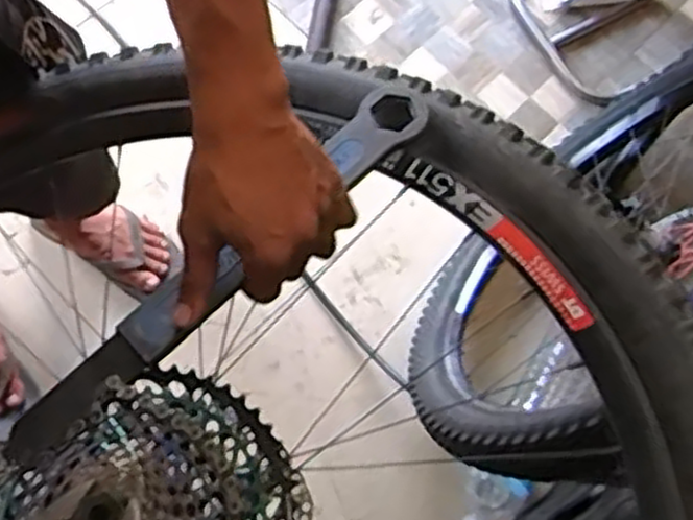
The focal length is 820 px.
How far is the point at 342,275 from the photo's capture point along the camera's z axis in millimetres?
1316

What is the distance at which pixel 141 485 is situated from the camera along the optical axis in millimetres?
446

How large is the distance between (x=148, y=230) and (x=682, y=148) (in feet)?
2.67

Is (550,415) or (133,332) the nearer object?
(133,332)

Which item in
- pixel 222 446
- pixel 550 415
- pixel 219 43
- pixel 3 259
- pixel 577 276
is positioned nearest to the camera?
pixel 219 43

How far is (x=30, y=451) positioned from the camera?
18.98 inches

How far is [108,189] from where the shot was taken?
0.91 m

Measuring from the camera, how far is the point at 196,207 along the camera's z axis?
48.3 cm

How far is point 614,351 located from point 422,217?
0.82 m

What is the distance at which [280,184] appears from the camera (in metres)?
0.48

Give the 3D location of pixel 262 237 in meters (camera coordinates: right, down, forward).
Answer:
(-0.050, -0.013, 0.481)

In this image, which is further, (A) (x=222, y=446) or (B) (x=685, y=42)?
(B) (x=685, y=42)

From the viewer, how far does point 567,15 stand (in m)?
1.50

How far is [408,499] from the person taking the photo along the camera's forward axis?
124.7 centimetres

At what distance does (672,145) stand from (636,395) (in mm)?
822

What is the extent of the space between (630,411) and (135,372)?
308 millimetres

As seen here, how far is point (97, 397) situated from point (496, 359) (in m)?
0.91

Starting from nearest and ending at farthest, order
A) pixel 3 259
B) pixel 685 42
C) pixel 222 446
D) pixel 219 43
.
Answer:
pixel 219 43, pixel 222 446, pixel 3 259, pixel 685 42

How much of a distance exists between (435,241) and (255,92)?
0.88m

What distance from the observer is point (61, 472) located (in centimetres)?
47.4

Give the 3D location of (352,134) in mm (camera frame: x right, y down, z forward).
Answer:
(4, -87, 568)

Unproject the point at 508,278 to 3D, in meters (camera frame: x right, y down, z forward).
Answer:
(0.258, 0.029, 1.316)

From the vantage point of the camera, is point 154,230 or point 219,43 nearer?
point 219,43
